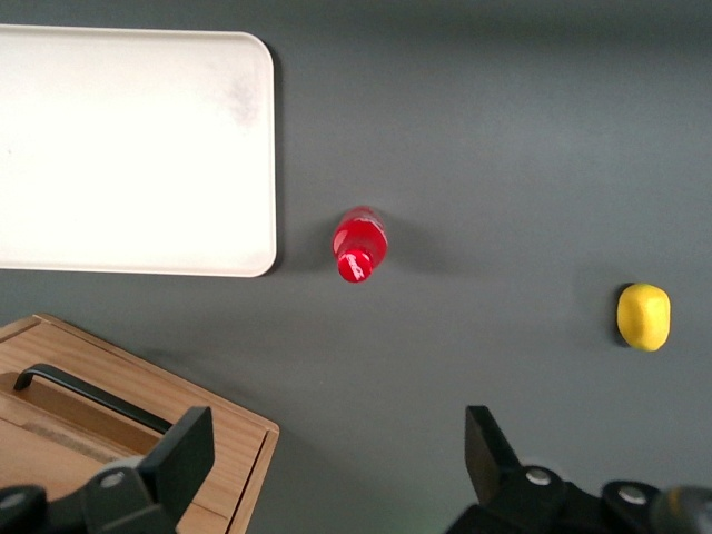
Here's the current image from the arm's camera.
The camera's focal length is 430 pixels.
depth reading for the bottle at column 358, row 244 - 34 cm
depth reading for the spot at column 105, row 235 - 51 cm
depth reading for the spot at column 492, row 437 - 12 cm
